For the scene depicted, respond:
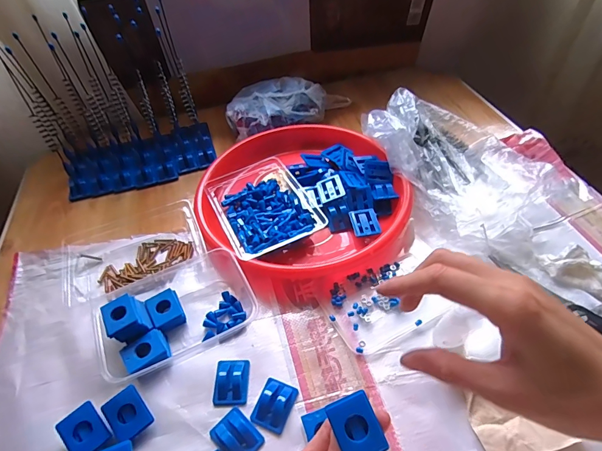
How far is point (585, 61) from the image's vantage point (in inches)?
35.45

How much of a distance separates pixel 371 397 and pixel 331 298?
4.54 inches

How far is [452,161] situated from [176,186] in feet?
1.419

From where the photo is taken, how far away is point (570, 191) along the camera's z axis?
21.12 inches

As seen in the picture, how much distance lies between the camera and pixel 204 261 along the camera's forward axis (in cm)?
50.0

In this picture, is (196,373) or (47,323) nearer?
(196,373)

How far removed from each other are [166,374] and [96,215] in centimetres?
30.3

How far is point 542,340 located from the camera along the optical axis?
19.8 cm

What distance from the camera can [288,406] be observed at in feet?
1.221

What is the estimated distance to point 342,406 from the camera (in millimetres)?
290

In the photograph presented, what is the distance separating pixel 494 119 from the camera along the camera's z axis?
0.675 metres

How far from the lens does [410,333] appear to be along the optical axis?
416 millimetres

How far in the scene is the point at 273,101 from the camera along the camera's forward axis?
675 millimetres

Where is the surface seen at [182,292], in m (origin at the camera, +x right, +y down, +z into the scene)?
(-0.150, 0.085, 0.477)

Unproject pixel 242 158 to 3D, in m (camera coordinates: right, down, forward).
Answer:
(-0.096, -0.108, 0.615)

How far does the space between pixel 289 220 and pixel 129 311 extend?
0.223 metres

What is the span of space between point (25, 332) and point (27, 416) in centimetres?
11.0

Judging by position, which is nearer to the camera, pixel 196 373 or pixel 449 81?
pixel 196 373

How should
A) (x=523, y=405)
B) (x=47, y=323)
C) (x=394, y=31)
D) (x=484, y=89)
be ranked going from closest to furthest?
(x=523, y=405)
(x=47, y=323)
(x=394, y=31)
(x=484, y=89)

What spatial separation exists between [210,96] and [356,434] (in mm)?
664

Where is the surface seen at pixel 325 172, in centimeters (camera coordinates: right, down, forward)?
(3.7, -8.1, 58.5)

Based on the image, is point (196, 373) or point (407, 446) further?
point (196, 373)

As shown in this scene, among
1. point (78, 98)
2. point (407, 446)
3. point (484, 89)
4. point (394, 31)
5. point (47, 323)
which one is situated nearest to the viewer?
point (407, 446)
